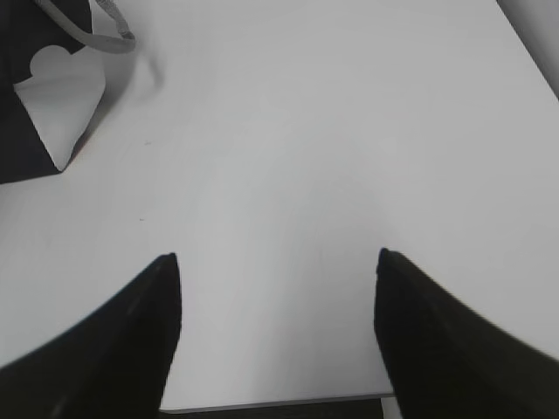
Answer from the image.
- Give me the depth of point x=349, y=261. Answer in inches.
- The camera is 14.1in from point x=349, y=261.
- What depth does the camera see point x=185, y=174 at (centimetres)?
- Maybe 42.9cm.
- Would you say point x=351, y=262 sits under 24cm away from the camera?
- no
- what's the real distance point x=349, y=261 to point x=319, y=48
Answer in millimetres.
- Just about 286mm.
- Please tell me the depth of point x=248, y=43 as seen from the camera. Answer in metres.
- It's 0.541m away.
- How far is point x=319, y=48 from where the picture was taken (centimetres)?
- The depth is 52.2cm.
